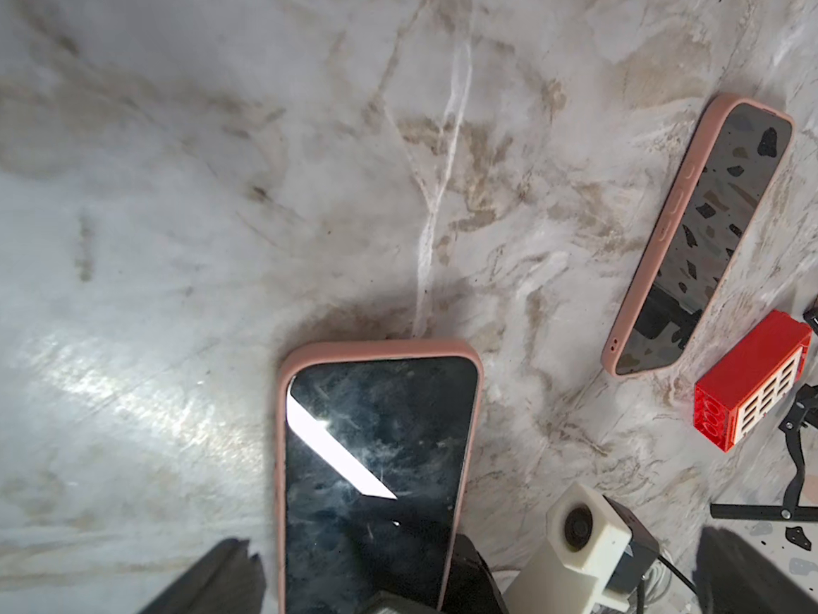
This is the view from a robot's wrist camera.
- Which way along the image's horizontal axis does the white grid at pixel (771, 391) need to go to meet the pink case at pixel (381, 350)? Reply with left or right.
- left
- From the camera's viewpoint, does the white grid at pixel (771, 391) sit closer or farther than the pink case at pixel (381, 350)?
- farther
